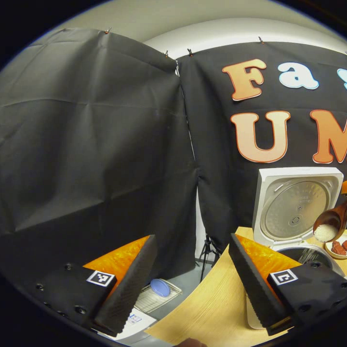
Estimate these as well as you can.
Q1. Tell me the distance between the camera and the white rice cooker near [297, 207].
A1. 11.0 in.

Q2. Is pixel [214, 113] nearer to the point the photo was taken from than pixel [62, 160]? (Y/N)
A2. N.

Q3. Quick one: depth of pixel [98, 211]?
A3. 19.3 in.

